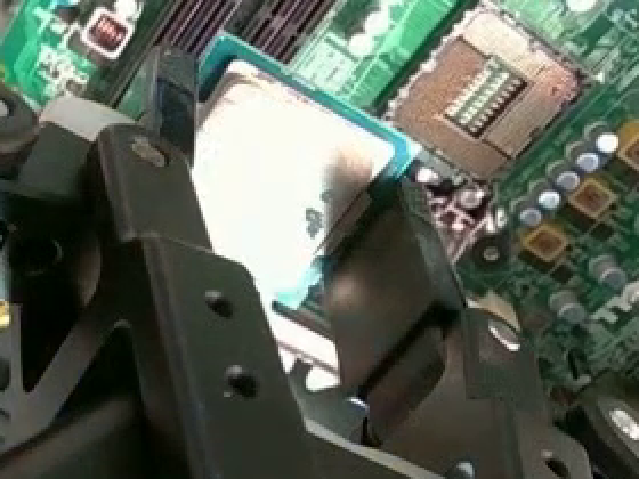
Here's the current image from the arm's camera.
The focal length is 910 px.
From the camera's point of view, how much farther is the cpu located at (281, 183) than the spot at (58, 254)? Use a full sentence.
The cpu located at (281, 183) is more remote from the camera than the spot at (58, 254) by 4.0 cm.
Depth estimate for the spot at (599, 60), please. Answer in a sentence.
The camera's distance to the spot at (599, 60) comes out to 25.2 cm.
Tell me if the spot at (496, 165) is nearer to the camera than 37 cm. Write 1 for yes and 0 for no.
1
